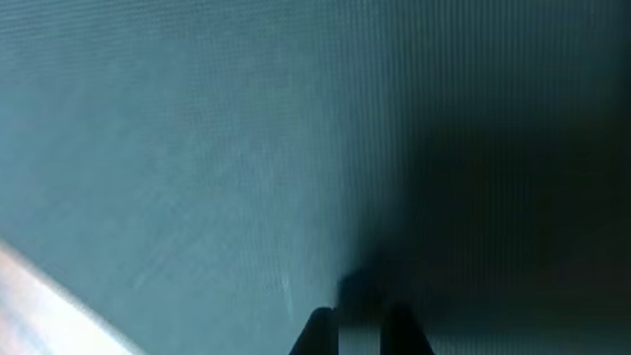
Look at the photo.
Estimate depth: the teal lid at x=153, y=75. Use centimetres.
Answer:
Estimated at 9.3 centimetres.
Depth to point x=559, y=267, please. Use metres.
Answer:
Looks like 0.090 metres.
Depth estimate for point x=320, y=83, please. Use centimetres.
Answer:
Somewhere near 8.9 centimetres.
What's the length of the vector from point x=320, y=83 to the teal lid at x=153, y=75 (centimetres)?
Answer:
About 3.1 centimetres apart.
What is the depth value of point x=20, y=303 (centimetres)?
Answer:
Somewhere near 21.7 centimetres.
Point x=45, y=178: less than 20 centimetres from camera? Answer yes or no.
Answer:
yes
